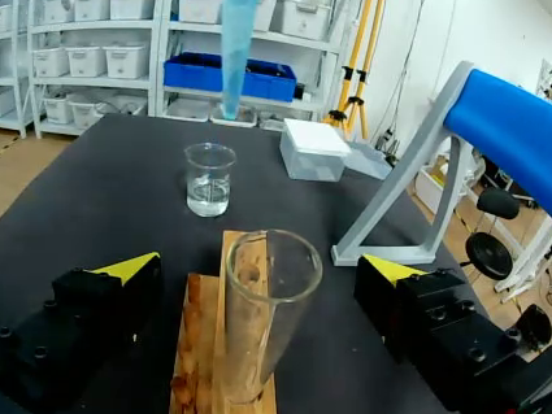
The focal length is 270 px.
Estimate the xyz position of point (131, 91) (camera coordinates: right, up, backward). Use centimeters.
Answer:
(-114.6, 88.2, -181.1)

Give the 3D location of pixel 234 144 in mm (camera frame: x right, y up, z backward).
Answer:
(-86, 128, -550)

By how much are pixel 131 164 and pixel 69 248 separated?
208mm

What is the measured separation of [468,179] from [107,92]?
341.7 cm

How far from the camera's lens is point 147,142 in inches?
19.31

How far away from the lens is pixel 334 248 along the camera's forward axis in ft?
1.139

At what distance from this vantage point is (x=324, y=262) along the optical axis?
0.342 meters

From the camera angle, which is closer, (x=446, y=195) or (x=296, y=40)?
(x=446, y=195)

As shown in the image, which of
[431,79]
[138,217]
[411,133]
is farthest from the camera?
[411,133]

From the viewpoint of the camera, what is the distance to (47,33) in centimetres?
144.4

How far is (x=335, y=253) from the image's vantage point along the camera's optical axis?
1.124ft

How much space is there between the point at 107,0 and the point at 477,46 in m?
3.438

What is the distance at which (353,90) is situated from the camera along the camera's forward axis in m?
2.053

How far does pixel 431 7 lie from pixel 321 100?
153.3cm

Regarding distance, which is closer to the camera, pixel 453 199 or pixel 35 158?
pixel 453 199

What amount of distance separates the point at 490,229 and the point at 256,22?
247.6cm

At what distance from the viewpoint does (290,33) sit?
1.397 metres

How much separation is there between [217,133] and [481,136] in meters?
0.513

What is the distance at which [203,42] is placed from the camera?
183.8cm

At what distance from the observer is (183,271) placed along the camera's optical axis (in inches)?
11.38

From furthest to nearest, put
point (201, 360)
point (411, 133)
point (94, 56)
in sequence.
point (411, 133) > point (94, 56) > point (201, 360)

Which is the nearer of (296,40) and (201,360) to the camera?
(201,360)

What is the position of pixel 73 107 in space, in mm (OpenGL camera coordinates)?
(-1531, 691, -1547)
